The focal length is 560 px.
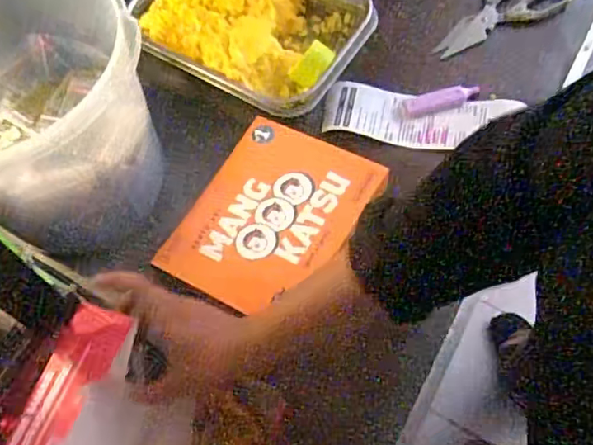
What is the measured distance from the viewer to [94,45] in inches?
24.04

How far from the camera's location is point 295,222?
0.583 m

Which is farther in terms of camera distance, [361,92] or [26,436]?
[361,92]

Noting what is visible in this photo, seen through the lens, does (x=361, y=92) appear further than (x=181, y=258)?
Yes

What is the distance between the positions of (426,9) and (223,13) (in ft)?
0.899

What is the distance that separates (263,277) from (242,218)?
7.5cm

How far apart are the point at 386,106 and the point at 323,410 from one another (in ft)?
1.222

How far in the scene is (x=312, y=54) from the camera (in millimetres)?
669

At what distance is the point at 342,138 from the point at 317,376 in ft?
0.972

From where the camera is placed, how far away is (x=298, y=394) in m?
0.508

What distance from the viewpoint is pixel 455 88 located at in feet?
2.281

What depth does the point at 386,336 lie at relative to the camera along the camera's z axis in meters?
0.509

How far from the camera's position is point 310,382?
510 millimetres

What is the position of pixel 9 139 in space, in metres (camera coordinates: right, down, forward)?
(-0.315, -0.091, 0.601)

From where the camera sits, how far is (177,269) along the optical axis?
1.858ft

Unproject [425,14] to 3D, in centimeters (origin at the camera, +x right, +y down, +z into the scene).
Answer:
(17.1, -27.8, 75.4)

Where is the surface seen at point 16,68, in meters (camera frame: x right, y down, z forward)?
(-0.321, -0.177, 0.629)

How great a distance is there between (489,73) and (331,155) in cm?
26.5

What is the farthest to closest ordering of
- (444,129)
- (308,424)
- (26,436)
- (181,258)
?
1. (444,129)
2. (181,258)
3. (308,424)
4. (26,436)

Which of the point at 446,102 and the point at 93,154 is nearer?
the point at 93,154

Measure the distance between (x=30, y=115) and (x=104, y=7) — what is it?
0.487ft

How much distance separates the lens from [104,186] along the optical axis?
0.587m

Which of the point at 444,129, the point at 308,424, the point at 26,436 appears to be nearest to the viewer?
the point at 26,436
